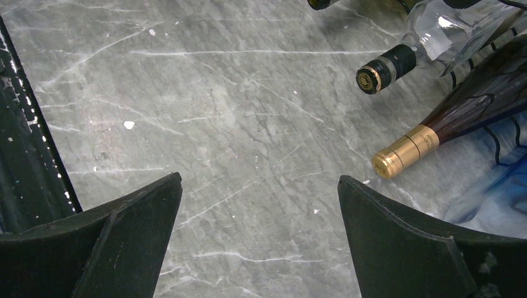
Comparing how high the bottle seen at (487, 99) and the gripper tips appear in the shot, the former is higher.
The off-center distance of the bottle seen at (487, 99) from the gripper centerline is 23.1 cm right.
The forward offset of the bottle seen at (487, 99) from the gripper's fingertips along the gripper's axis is 13.5 cm.
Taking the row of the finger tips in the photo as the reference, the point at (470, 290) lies below it.
